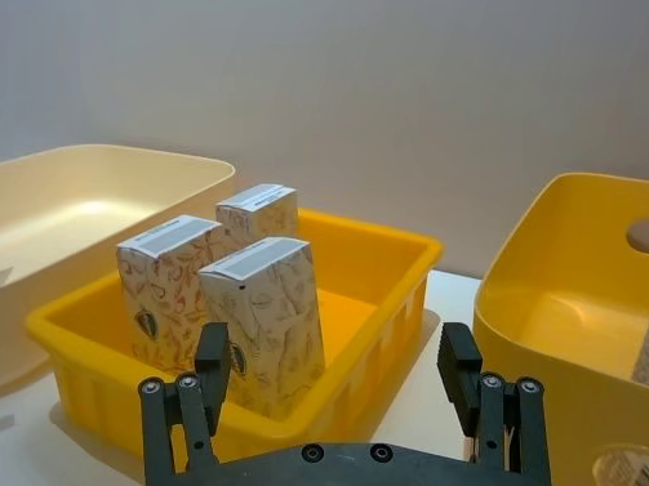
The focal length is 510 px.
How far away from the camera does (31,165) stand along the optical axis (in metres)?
0.565

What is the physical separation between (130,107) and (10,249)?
0.215m

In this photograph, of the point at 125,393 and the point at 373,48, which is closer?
the point at 125,393

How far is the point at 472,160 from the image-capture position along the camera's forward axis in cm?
46.6

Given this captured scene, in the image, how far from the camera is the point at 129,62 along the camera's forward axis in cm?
58.1

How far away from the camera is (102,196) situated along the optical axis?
631 mm

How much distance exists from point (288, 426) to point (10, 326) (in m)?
0.205

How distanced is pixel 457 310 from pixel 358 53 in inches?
9.88

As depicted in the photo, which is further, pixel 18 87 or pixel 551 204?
pixel 18 87

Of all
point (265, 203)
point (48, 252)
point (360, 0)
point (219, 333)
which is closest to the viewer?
point (219, 333)

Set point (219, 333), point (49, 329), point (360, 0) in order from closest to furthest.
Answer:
point (219, 333)
point (49, 329)
point (360, 0)

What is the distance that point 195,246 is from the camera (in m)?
0.312

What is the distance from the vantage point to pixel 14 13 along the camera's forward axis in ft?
2.055

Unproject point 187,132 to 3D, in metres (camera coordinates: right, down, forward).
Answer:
(-0.160, -0.130, 0.585)

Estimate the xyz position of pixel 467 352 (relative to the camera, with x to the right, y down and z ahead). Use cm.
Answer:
(4.4, 3.4, 15.8)

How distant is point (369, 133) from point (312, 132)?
61mm

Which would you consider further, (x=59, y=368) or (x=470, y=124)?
(x=470, y=124)

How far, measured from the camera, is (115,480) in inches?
10.57

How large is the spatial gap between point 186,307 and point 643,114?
0.374m

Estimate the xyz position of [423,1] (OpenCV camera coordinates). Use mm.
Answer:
(85, -207, 433)

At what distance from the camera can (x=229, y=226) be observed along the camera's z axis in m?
0.368

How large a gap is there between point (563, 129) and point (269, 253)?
0.288 meters

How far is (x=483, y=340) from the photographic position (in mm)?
210
